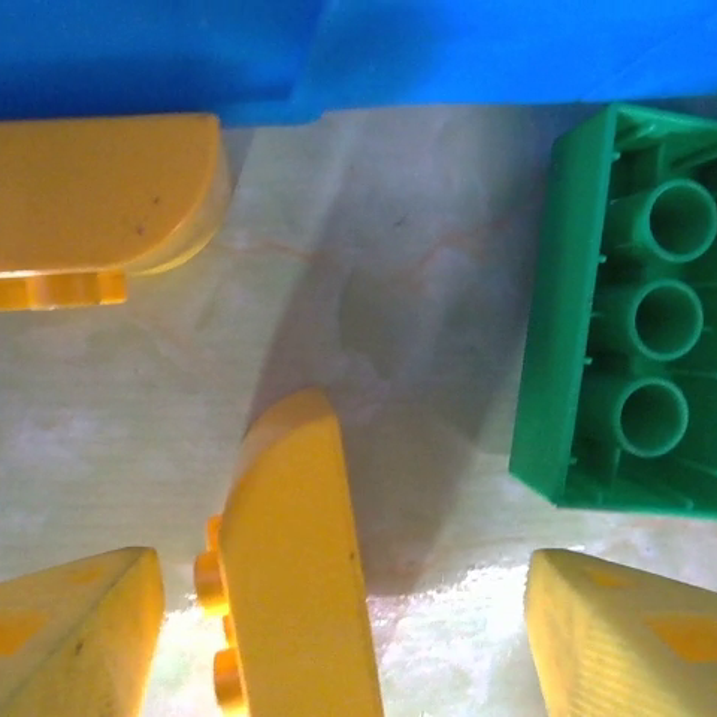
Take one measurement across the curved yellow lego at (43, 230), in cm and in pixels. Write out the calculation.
True span: about 2.4 cm
Edge pixels: (39, 122), (47, 308)
Span in the image = sqrt((47 - 39)^2 + (308 - 122)^2) = 186 px
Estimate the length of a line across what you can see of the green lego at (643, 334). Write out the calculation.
True span: about 6.3 cm
Edge pixels: (617, 509), (677, 115)
Span in the image = sqrt((677 - 617)^2 + (509 - 115)^2) = 399 px
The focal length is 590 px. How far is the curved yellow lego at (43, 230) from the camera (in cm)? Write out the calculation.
Distance from the camera = focal length * true span / span in the image = 590 * 2.4 / 186 = 7.6 cm
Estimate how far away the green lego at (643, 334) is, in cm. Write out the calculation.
Distance from the camera = focal length * true span / span in the image = 590 * 6.3 / 399 = 9.3 cm
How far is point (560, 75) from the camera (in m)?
0.080
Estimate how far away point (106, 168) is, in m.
0.074
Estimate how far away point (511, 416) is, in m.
0.116
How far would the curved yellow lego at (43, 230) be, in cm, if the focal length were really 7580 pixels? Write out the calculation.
Distance from the camera = focal length * true span / span in the image = 7580 * 2.4 / 186 = 97.8 cm
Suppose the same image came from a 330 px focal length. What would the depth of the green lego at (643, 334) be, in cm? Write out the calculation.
Distance from the camera = focal length * true span / span in the image = 330 * 6.3 / 399 = 5.2 cm
